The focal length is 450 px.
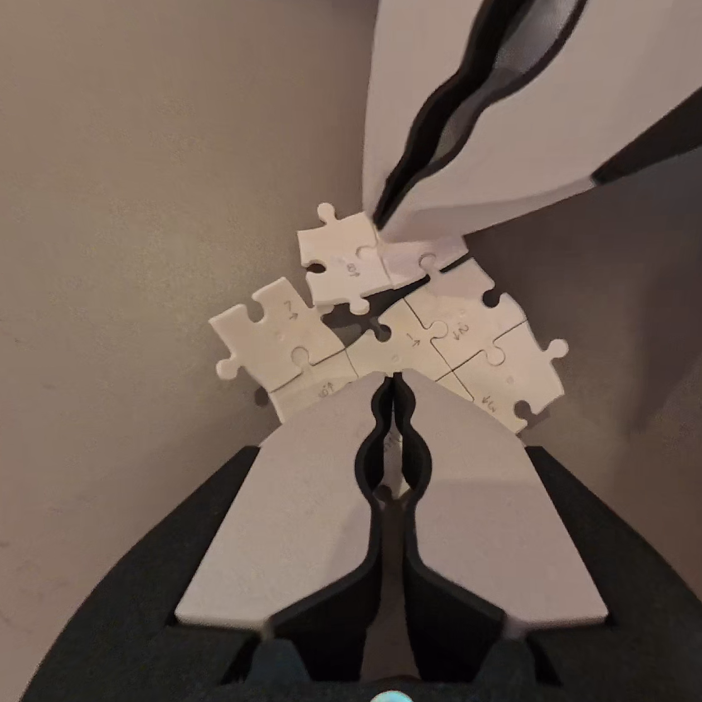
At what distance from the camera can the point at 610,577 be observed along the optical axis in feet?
0.199

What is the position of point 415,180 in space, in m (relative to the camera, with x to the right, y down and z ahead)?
(0.016, -0.039, 0.110)

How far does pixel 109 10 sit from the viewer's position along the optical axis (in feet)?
0.529

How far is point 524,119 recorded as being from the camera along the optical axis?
9.1 centimetres

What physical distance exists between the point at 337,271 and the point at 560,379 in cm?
8.4

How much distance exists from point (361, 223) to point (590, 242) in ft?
0.269

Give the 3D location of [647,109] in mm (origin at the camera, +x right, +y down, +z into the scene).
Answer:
(53, -42, 79)

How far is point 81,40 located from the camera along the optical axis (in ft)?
0.524

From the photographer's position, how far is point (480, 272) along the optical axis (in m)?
0.147

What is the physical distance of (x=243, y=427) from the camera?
14.4 centimetres

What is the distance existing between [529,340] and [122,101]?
146mm

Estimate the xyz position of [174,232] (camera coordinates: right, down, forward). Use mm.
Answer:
(-53, -35, 152)

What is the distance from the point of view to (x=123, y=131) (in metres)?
0.156

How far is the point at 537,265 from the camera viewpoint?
0.511 ft

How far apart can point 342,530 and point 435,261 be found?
0.097m

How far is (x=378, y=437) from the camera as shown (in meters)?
0.097
